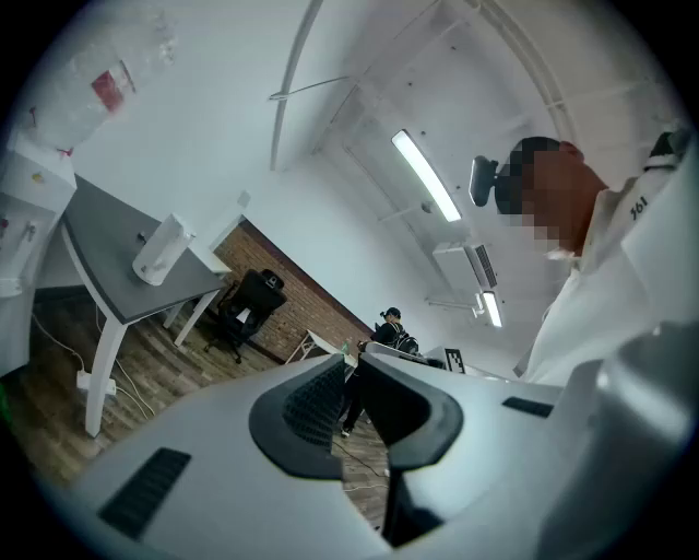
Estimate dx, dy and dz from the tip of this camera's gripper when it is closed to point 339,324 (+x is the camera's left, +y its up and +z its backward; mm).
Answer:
(186, -797, -2692)

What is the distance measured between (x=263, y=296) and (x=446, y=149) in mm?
2701

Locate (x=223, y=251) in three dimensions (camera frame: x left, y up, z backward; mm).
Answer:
(1760, 342, -1974)

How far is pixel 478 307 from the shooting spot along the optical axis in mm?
2613

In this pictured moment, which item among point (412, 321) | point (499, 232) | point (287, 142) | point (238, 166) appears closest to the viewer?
point (238, 166)

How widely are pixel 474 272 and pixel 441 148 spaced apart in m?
1.762

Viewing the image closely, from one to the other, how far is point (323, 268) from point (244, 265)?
3.860ft

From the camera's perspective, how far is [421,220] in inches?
101.54

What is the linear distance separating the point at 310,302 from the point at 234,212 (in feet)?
5.617

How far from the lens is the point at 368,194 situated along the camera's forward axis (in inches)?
104.33

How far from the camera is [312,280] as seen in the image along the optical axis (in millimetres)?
2551

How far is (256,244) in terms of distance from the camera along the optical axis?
2.179 metres

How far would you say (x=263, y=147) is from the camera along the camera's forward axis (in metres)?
1.369

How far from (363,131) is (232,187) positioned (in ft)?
6.128

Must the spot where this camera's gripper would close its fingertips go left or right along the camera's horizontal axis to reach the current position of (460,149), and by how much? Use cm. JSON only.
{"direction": "right", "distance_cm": 128.6}

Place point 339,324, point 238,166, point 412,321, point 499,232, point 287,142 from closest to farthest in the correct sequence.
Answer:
point 238,166 < point 287,142 < point 499,232 < point 339,324 < point 412,321

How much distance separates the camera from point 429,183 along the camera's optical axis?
5.149 ft

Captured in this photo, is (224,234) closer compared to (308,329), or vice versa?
(224,234)

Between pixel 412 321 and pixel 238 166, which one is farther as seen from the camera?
pixel 412 321

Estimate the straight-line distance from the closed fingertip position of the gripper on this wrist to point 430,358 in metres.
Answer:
0.218

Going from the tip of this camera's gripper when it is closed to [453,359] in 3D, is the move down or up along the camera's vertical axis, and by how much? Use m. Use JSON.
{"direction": "down", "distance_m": 0.088}

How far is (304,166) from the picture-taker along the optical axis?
2.315 meters

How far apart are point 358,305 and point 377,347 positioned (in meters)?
2.650

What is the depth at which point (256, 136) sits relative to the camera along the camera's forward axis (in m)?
1.122

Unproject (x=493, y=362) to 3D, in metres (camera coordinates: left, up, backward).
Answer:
(-3.266, -1.982, -2.792)

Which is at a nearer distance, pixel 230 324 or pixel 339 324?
pixel 230 324

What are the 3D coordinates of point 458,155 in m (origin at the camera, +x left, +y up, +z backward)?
(-1.300, 1.431, -1.506)
